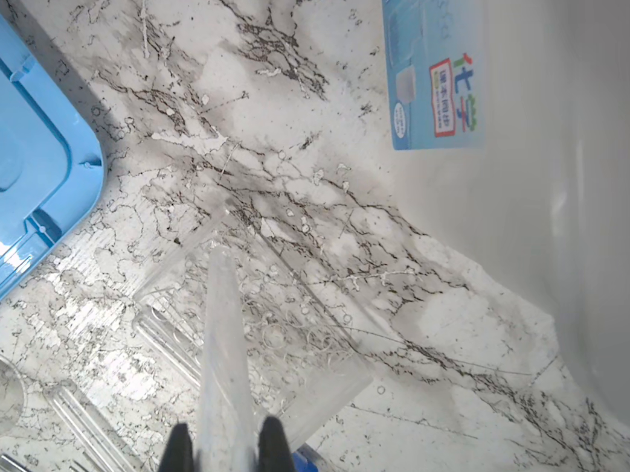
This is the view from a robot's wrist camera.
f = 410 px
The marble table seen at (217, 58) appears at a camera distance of 24 centimetres.
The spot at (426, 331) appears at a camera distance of 30 centimetres.
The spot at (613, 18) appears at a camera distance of 10 centimetres.
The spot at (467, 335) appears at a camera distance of 31 centimetres.
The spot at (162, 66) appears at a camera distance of 24 centimetres.
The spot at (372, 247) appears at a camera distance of 28 centimetres.
